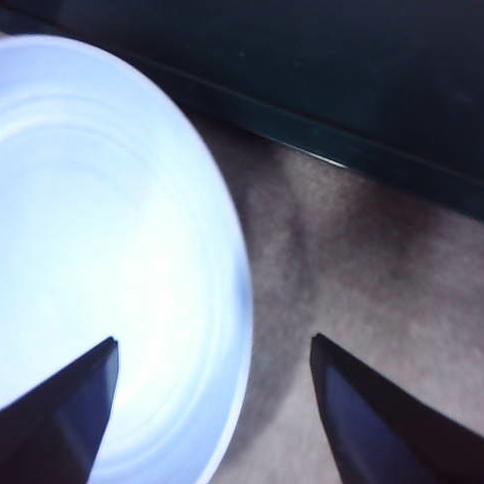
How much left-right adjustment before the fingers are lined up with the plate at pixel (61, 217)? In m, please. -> Close to 0.066m left.
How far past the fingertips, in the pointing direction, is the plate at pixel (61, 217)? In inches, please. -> Estimated 3.2in.
